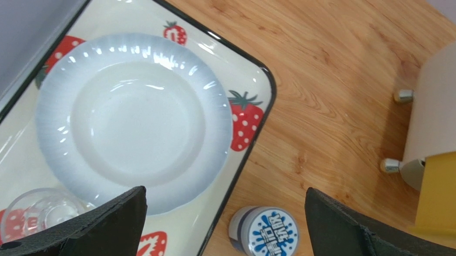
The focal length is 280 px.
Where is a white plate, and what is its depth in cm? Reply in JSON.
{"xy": [134, 122], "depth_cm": 33.9}
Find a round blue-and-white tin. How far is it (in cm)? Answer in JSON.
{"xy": [262, 226], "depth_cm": 30.8}
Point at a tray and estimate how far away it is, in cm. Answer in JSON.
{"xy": [7, 171], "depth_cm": 30.2}
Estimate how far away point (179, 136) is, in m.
0.350
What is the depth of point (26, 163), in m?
0.308
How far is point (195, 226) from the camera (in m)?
0.350
